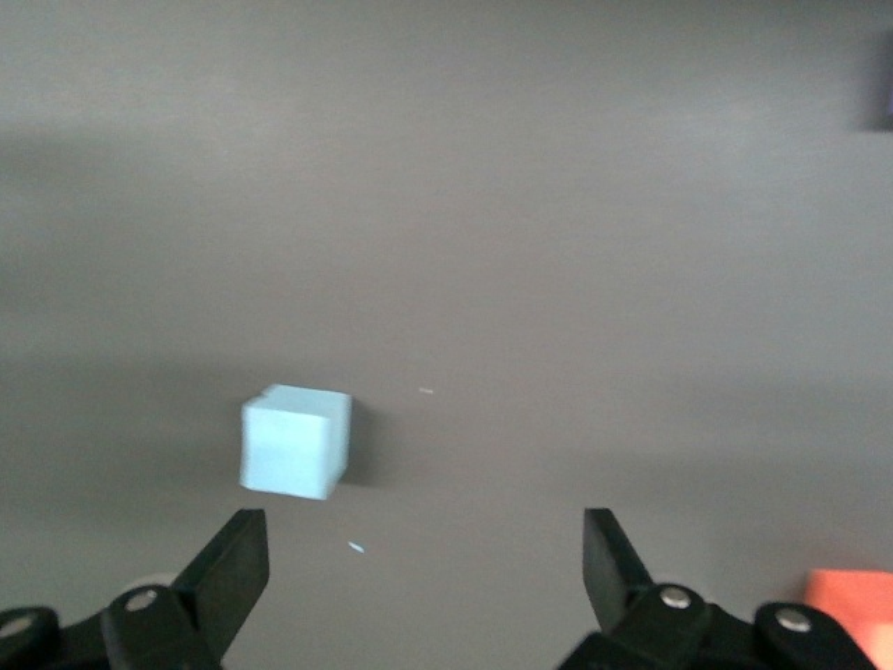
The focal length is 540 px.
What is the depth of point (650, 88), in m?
0.38
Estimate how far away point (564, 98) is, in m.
0.38
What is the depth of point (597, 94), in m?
0.38
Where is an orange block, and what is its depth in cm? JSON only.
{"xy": [857, 596], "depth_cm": 40.9}
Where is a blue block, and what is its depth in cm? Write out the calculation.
Pixel: (296, 429)
Edges: (290, 494), (298, 388)
Apparent size = √((298 − 290)² + (494 − 388)²) = 106 px
Actual size ≈ 7.9 cm
Depth = focal length × actual size / apparent size = 540 × 7.9 / 106 = 40.2 cm
